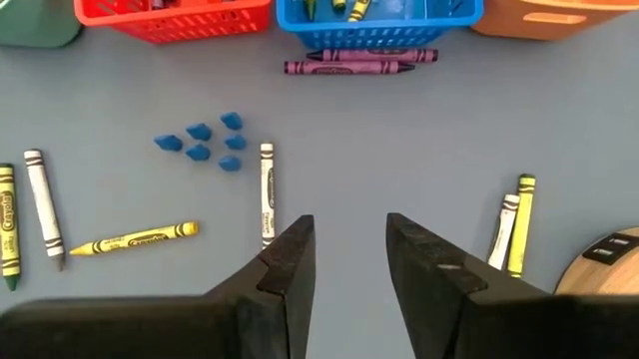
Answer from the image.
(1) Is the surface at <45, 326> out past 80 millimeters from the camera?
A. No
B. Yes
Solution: A. No
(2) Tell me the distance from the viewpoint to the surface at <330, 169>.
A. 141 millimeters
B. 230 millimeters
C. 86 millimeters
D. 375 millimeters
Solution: B. 230 millimeters
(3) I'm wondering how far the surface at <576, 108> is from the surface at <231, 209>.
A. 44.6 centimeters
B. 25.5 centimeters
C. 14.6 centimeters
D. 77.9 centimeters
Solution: B. 25.5 centimeters
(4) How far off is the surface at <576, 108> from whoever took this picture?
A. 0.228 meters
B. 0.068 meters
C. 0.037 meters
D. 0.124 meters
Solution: A. 0.228 meters
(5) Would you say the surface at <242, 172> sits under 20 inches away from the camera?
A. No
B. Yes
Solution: B. Yes
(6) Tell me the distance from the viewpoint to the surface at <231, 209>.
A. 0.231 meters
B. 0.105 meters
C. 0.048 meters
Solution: A. 0.231 meters
